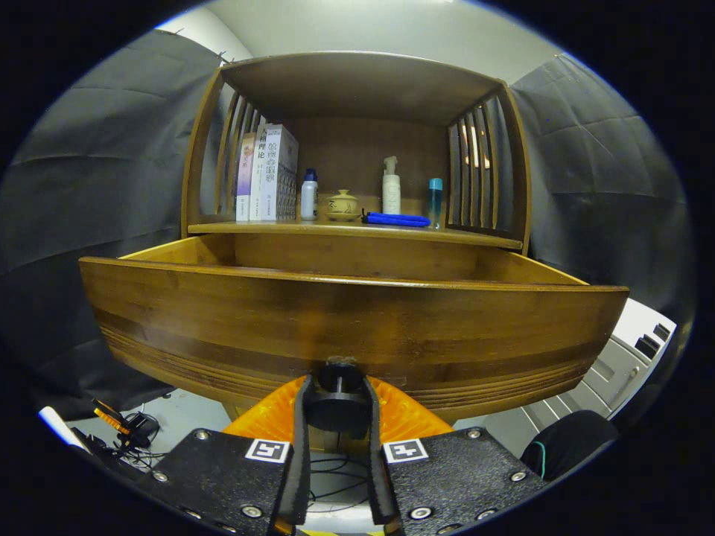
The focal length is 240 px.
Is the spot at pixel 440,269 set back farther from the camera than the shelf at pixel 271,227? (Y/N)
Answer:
Y
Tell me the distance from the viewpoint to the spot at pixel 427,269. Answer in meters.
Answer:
roughly 0.449 meters
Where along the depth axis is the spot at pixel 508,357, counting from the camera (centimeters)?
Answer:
roughly 14.9 centimeters
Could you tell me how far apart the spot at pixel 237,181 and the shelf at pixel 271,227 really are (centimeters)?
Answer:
roughly 25.5 centimeters
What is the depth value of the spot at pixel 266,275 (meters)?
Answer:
roughly 0.131 meters
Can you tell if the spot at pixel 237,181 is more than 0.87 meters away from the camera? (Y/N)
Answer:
N
